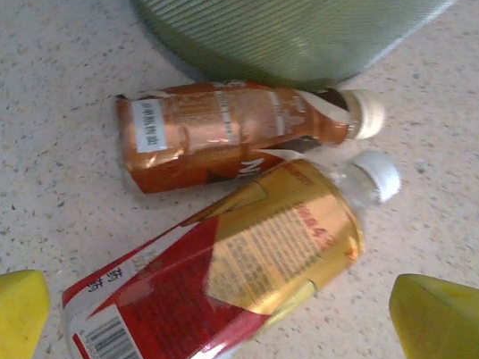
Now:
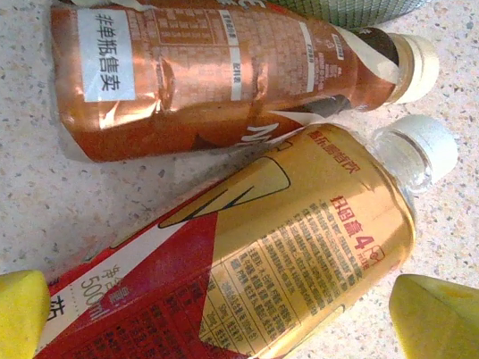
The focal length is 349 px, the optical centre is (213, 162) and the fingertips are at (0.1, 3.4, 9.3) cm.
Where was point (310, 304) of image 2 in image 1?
[283, 274]
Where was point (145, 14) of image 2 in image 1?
[169, 99]
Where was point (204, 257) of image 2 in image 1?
[209, 241]
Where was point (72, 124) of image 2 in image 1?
[130, 167]
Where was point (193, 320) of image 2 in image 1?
[203, 281]
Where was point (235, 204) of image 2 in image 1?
[230, 210]
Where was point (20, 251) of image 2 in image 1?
[92, 267]
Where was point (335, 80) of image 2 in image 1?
[301, 126]
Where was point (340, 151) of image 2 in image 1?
[301, 174]
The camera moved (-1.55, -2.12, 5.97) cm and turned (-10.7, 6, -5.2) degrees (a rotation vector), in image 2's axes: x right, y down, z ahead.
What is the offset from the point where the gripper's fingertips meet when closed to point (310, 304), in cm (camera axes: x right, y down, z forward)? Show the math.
Match in image 1: (283, 274)
Lens distortion: small
With the camera's turn undone = (283, 274) rotated by (10.7, -6, 5.2) degrees = (237, 208)
Disparity in y = 208 - 304 = -96 px
Pixels from centre = 208 - 162 = 46 px
Depth = (focal length × move down - pixels from centre × move ahead) / disparity = (349 × (-2.12) - 46 × 5.97) / (-96) = (-739.88 - 274.62) / (-96) = -1014.5 / (-96) = 10.6 cm
Right of the camera = (x - centre x) × depth / focal length = (310 - 213) × 10.6 / 349 = 2.9 cm
Down from the camera = (y - centre y) × depth / focal length = (304 - 162) × 10.6 / 349 = 4.3 cm
Offset = (right, down, depth) - fingertips = (2.9, 4.3, 10.6) - (0.1, 3.4, 9.3) = (2.8, 0.9, 1.3) cm
If I closed now, would that point be between the fingertips? maybe
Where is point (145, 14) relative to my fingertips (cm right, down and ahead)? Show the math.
Match in image 1: (169, 99)
Lens distortion: small
With the camera's turn undone = (169, 99) rotated by (10.7, -6, 5.2) degrees = (137, 21)
Disparity in x = 137 - 145 = -8 px, too small to triangulate
Estimated depth ≈ 10.1 cm
Right of the camera = (x - centre x) × depth / focal length = (145 - 213) × 10.1 / 349 = -2.0 cm
Down from the camera = (y - centre y) × depth / focal length = (14 - 162) × 10.1 / 349 = -4.3 cm
Offset = (right, down, depth) - fingertips = (-2.0, -4.3, 10.1) - (0.1, 3.4, 9.3) = (-2.1, -7.7, 0.8) cm
If I closed now, would that point be between the fingertips? no
